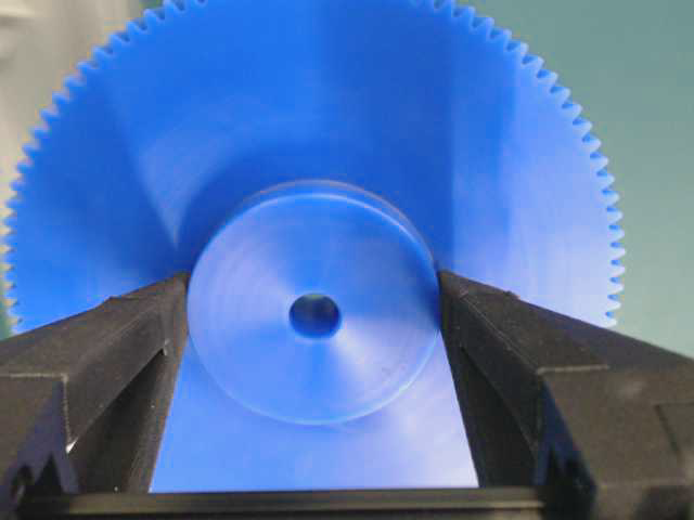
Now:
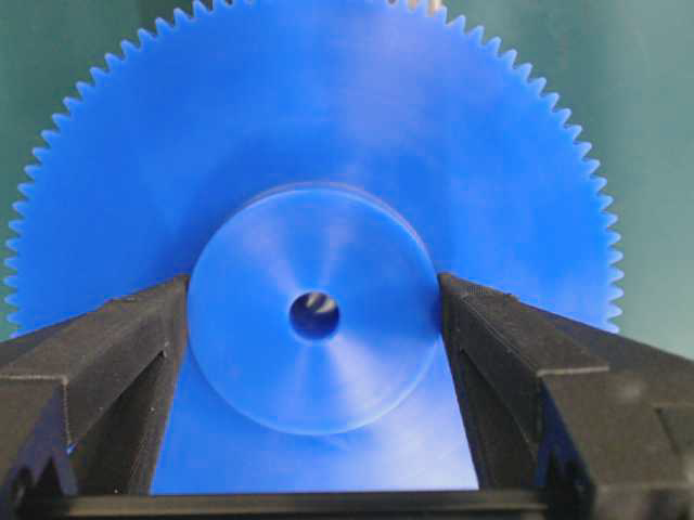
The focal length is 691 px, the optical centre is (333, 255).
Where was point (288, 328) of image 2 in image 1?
moved
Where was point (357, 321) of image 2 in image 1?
moved
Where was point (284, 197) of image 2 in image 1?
moved
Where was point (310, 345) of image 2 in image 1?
moved
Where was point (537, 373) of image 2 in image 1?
on the gripper
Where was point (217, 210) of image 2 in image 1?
moved
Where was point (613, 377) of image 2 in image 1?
on the gripper
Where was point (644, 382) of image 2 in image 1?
on the gripper
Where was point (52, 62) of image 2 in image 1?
out of view
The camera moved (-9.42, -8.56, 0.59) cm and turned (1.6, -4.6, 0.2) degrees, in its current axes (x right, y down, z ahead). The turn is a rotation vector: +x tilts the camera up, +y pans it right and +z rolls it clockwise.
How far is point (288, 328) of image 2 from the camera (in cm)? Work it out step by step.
Same point in image 1: it moved, so can't triangulate
Estimated depth ≈ 16.3 cm
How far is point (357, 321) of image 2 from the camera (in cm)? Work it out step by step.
Same point in image 1: it moved, so can't triangulate
Estimated depth ≈ 16.3 cm
